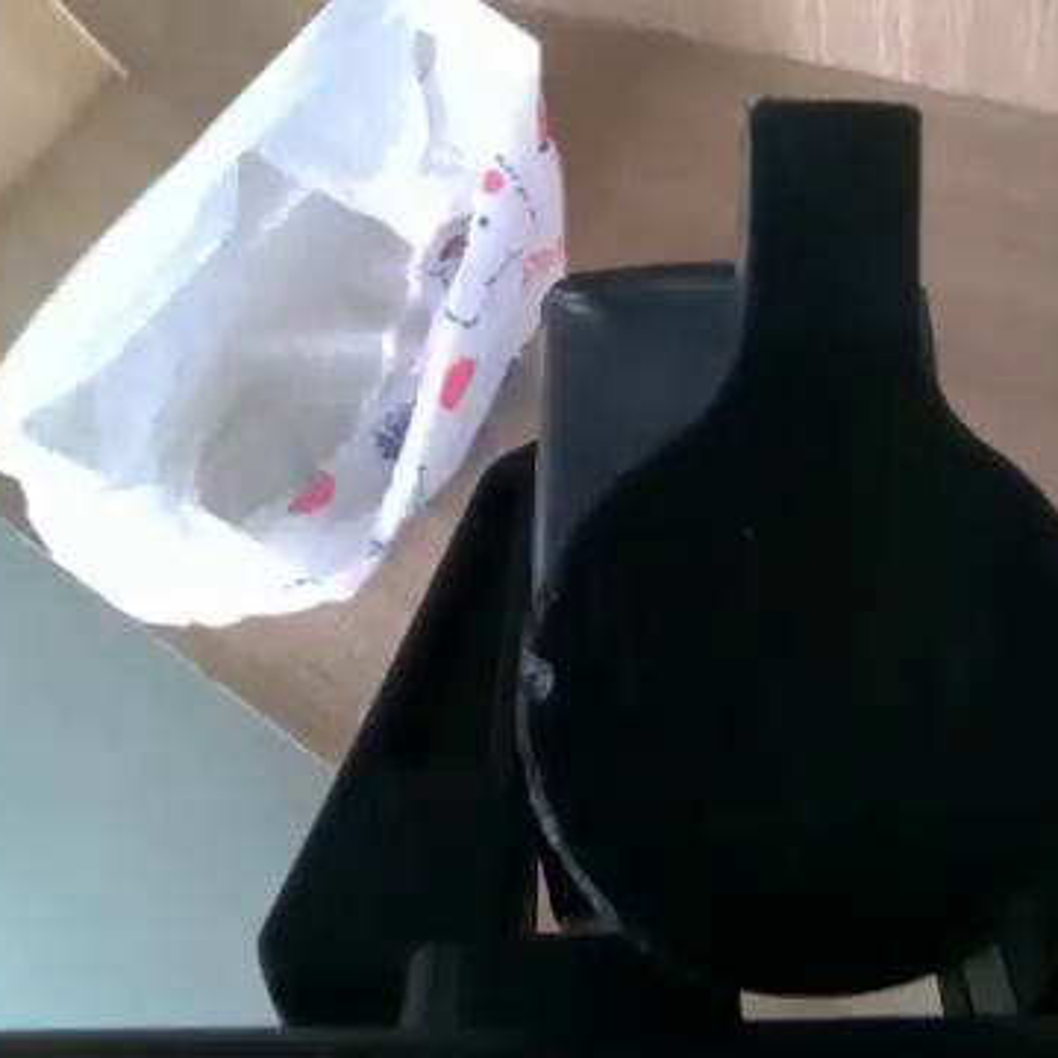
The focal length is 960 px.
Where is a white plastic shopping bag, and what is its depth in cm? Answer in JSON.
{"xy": [227, 412], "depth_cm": 58.3}
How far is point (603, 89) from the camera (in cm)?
61.3
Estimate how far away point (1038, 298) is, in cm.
47.9
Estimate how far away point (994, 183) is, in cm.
51.1
